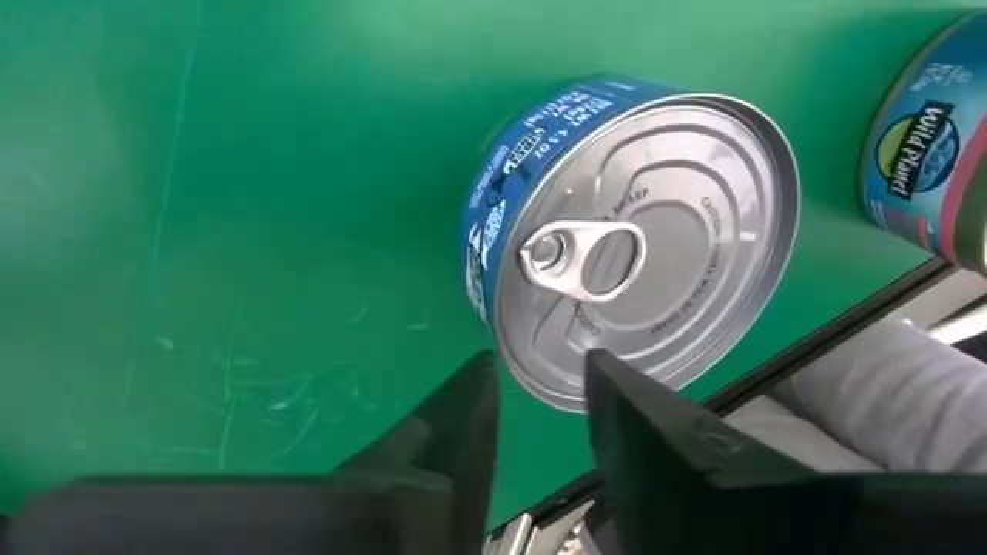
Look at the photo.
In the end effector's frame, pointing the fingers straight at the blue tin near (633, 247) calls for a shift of 0.8 inches to the right and 0.9 inches up.
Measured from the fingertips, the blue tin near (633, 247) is 1.3 inches away.
